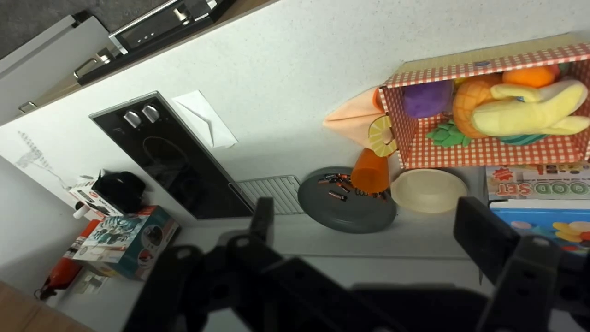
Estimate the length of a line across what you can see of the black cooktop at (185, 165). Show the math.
True size ~ 48.4 cm
Edge pixels: (122, 103), (236, 216)
Size in pixels = sqrt((236 - 122)**2 + (216 - 103)**2) = 161 px
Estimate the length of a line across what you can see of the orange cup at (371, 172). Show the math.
True size ~ 7.7 cm
Edge pixels: (355, 165), (388, 180)
Size in pixels = sqrt((388 - 355)**2 + (180 - 165)**2) = 36 px
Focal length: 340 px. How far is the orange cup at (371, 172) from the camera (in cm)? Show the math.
Depth = focal length * true size / size in pixels = 340 * 7.7 / 36 = 72.7 cm
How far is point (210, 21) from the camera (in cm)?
78.8
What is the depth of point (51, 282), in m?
1.370
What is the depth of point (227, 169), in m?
0.963
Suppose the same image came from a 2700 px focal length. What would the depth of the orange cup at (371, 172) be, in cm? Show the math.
Depth = focal length * true size / size in pixels = 2700 * 7.7 / 36 = 577.5 cm
